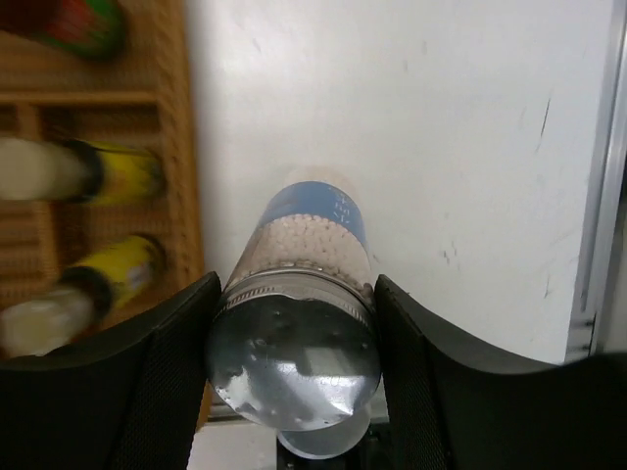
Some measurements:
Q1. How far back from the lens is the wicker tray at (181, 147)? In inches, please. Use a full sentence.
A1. The distance from the camera to the wicker tray at (181, 147) is 10.5 inches.

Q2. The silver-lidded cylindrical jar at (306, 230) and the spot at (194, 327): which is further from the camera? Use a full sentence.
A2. In this photo, of the silver-lidded cylindrical jar at (306, 230) and the spot at (194, 327), the more distant one is the silver-lidded cylindrical jar at (306, 230).

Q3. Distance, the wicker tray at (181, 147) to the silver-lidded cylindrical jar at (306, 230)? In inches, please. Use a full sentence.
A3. Measured point to point, the wicker tray at (181, 147) and the silver-lidded cylindrical jar at (306, 230) are 6.3 inches apart.

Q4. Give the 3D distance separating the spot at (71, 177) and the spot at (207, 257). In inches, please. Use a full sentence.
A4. A straight line from the spot at (71, 177) to the spot at (207, 257) would be 6.6 inches long.

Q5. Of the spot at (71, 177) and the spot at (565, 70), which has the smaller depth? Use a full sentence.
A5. The nearer to the camera, of the spot at (71, 177) and the spot at (565, 70), is the spot at (71, 177).

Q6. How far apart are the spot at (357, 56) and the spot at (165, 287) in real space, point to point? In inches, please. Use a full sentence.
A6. The estimated distance from the spot at (165, 287) to the spot at (357, 56) is 10.2 inches.

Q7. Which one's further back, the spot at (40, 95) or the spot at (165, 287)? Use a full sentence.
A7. Between the spot at (40, 95) and the spot at (165, 287), the one lying at greater depth is the spot at (165, 287).

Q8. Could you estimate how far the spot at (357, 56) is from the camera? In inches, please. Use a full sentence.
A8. The spot at (357, 56) sits 12.8 inches from the camera.

